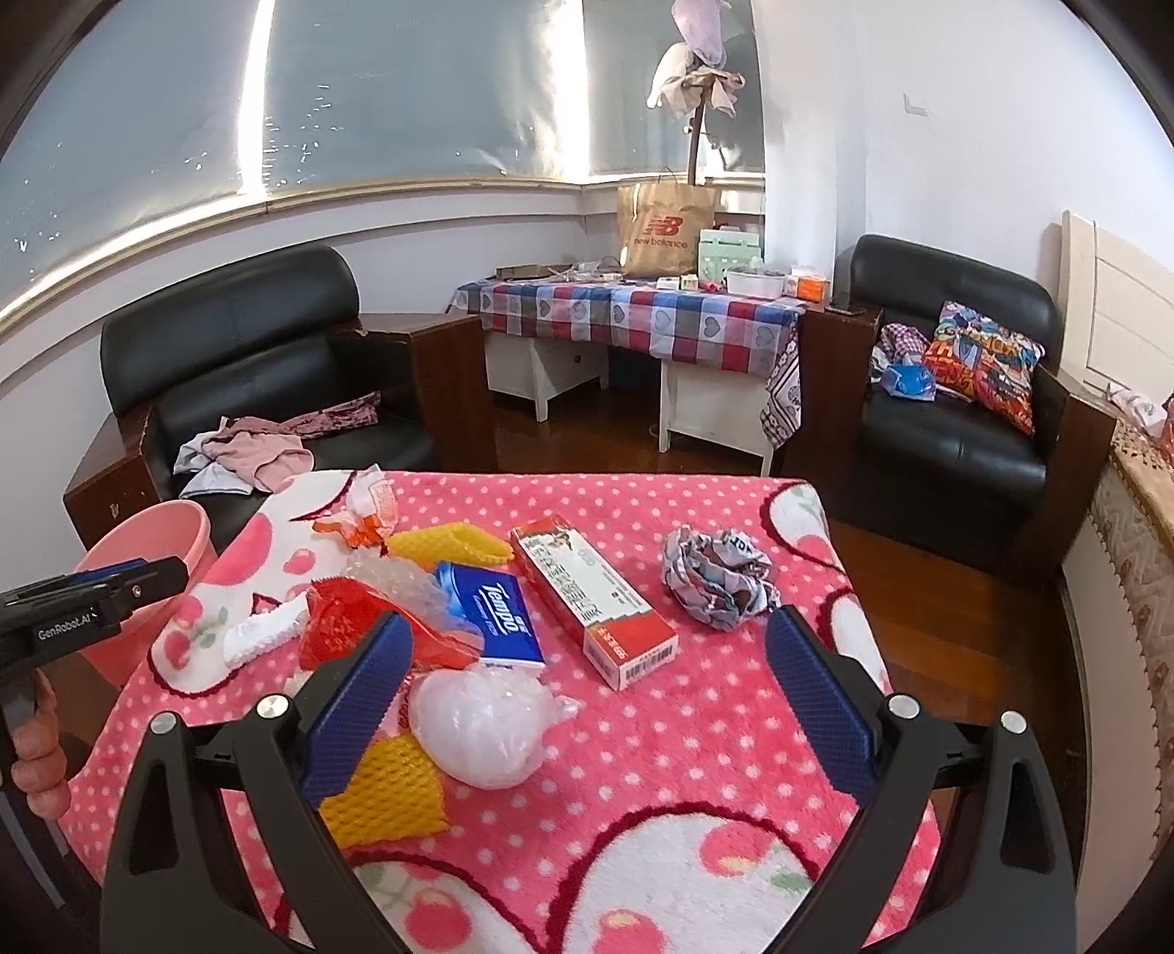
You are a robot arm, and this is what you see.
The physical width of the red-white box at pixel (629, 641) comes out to 4.5 cm.
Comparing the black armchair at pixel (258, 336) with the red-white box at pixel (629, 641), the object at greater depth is the black armchair.
